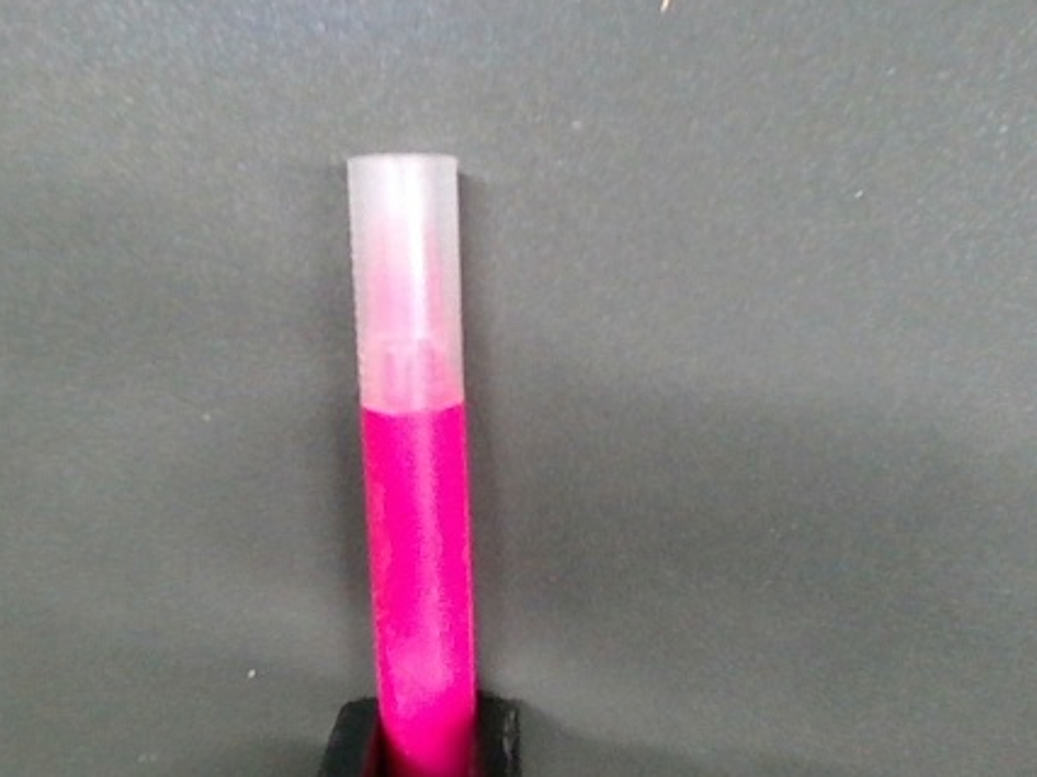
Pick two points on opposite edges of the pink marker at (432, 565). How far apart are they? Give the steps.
True size ≈ 1.5 cm
Edges: (371, 568), (473, 564)
Size in pixels = sqrt((473 - 371)^2 + (568 - 564)^2) = 102 px
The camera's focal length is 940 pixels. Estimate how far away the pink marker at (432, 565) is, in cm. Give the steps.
Distance from the camera = focal length * true size / size in pixels = 940 * 1.5 / 102 = 13.8 cm
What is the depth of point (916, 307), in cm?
14.4
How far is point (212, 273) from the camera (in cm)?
14.4
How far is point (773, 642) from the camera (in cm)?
15.7
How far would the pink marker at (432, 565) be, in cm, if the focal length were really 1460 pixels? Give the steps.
Distance from the camera = focal length * true size / size in pixels = 1460 * 1.5 / 102 = 21.5 cm
